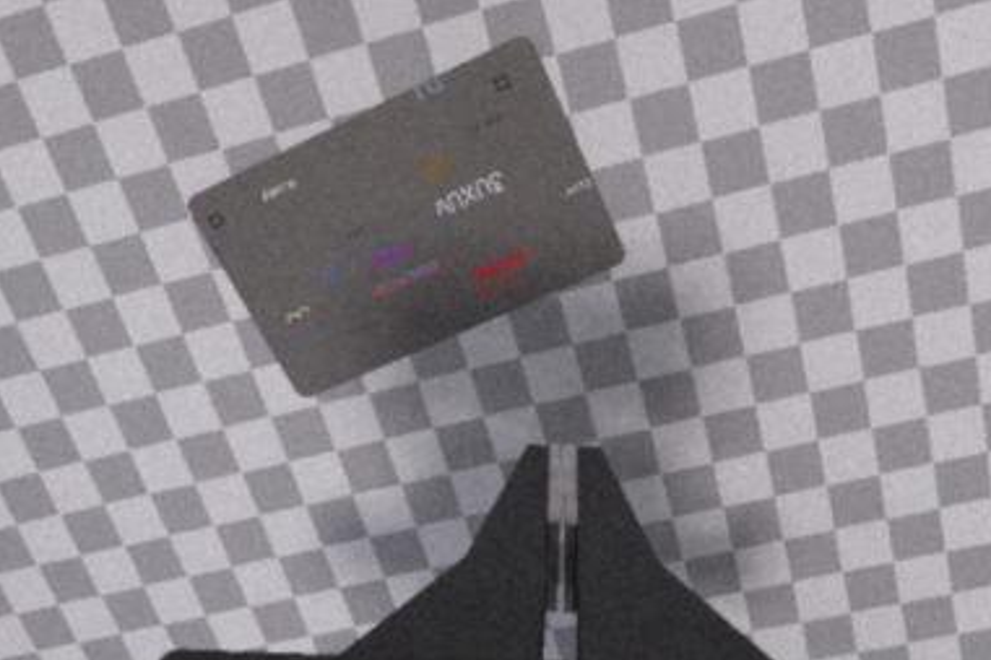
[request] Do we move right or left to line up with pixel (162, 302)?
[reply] Left, as far as I can tell.
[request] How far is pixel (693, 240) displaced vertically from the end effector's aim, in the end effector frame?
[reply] Nudge it 0.026 m up.
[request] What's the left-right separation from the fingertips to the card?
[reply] From here, 0.035 m left.
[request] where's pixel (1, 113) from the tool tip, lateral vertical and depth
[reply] Roughly 0.125 m left, 0.053 m up and 0.064 m forward.
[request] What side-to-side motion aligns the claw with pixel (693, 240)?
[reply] About 0.028 m right.
